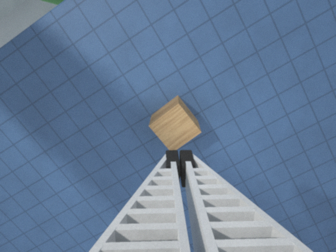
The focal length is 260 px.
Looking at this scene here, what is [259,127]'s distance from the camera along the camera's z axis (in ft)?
1.199

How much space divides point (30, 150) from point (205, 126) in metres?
0.262

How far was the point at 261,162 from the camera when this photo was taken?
384 mm

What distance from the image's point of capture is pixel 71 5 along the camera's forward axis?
1.038 ft

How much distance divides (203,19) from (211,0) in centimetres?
2.3

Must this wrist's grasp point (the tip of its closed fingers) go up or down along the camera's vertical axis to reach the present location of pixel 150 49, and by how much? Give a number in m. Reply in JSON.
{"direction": "up", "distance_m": 0.119}

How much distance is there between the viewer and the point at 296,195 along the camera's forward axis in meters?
0.402

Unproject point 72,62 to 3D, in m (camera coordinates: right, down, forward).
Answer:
(-0.127, -0.085, 0.339)

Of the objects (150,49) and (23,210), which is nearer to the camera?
(150,49)

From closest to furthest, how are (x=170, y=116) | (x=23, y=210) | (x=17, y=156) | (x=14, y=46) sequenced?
(x=170, y=116) → (x=14, y=46) → (x=17, y=156) → (x=23, y=210)

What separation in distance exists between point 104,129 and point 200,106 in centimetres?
14.1

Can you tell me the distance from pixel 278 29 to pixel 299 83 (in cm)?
7.7

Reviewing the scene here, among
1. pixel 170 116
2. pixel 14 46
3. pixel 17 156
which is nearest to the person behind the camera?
pixel 170 116

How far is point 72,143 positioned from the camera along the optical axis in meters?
0.378

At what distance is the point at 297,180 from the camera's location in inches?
15.47

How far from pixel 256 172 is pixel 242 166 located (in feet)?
0.080

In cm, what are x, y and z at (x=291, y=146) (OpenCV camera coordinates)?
(18.2, 3.0, 37.4)

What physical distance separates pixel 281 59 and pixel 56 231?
440 millimetres

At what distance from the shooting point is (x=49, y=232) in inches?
17.08

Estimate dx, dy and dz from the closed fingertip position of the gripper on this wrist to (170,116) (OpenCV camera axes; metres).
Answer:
(-0.003, -0.031, 0.171)

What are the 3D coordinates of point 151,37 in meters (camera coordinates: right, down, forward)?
(-0.021, -0.113, 0.328)

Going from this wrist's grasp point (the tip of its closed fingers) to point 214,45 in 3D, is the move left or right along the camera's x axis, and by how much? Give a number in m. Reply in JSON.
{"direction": "right", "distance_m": 0.054}

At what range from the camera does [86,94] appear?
35.3cm

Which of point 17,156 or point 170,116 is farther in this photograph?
point 17,156

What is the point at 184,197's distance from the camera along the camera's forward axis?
407 millimetres

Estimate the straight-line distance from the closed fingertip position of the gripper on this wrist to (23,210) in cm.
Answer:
38.9
